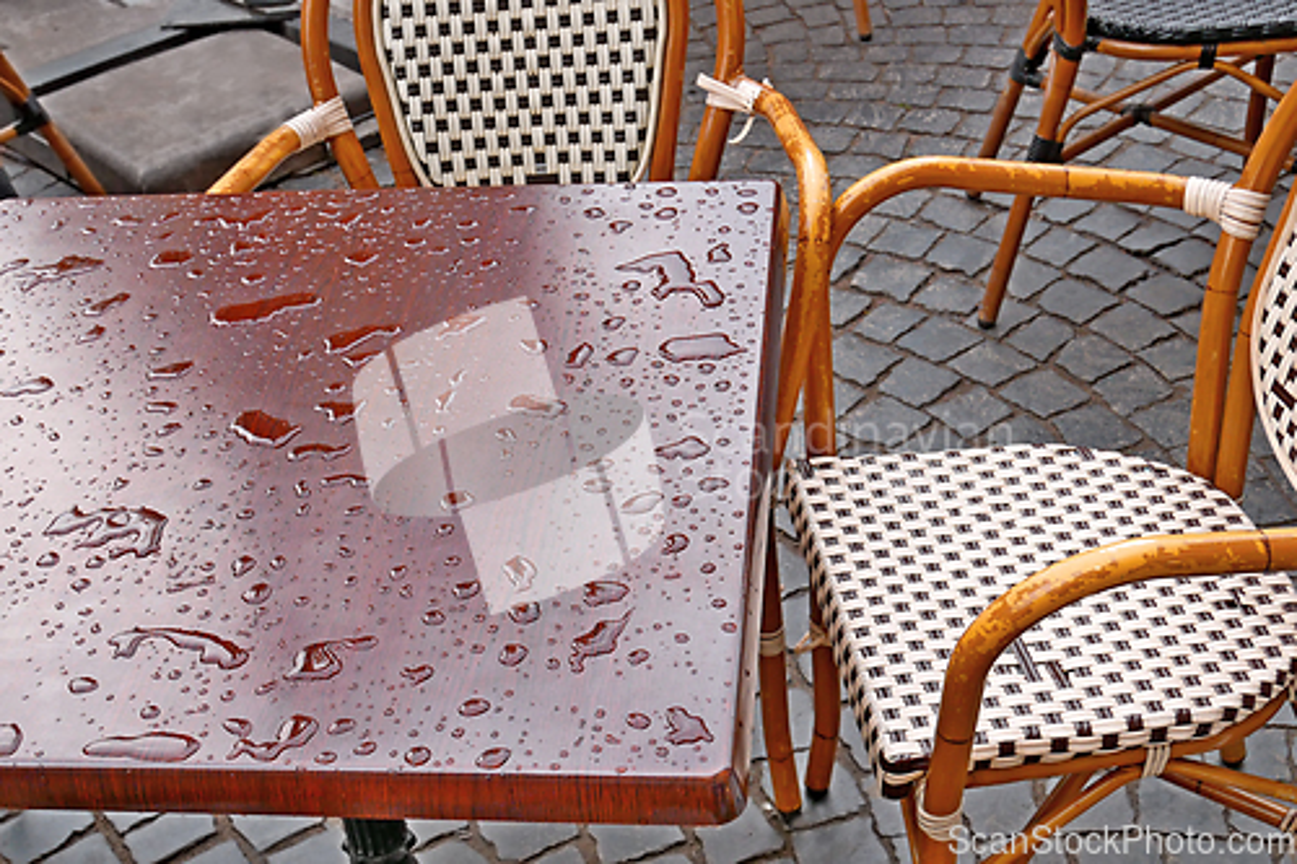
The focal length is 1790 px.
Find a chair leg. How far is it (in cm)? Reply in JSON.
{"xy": [776, 691], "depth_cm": 154.0}
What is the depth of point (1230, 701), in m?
1.290
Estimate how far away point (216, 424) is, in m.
1.234
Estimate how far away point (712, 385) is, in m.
1.215
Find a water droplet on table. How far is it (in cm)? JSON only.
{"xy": [263, 307], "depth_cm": 133.0}
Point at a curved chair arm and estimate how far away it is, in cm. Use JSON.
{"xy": [284, 146], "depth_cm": 163.5}
